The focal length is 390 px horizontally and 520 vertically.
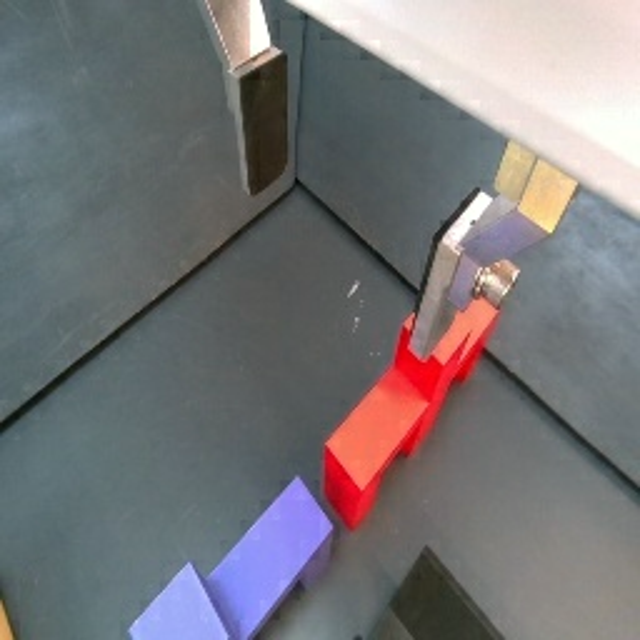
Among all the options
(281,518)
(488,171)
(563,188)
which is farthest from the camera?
(488,171)

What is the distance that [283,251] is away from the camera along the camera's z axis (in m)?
0.40

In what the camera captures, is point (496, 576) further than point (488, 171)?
No

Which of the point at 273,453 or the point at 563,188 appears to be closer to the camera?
the point at 563,188

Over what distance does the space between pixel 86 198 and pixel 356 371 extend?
254 millimetres

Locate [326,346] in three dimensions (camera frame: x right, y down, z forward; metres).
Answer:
(0.012, 0.016, 0.348)

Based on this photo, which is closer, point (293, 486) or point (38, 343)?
point (293, 486)

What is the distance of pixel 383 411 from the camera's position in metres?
0.24

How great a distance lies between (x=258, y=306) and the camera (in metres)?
0.37

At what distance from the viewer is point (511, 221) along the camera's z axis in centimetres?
9.7

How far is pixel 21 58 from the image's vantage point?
0.30 metres

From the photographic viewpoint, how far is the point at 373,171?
1.293ft

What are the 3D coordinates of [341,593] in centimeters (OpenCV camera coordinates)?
(1.9, 13.5, 25.8)

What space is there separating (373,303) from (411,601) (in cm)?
19.3

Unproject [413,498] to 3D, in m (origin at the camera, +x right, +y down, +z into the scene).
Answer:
(0.074, 0.097, 0.286)

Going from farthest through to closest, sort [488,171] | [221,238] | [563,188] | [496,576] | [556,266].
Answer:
1. [221,238]
2. [488,171]
3. [556,266]
4. [496,576]
5. [563,188]

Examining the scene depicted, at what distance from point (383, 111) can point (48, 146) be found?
0.977 ft

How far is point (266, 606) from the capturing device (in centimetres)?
19.5

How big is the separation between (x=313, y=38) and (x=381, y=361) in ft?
0.91

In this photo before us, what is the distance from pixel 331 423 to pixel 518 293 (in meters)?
0.17

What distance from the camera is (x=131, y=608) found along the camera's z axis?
0.25 meters

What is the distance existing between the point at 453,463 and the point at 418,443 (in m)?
0.03

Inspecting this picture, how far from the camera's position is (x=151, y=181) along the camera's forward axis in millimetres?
356
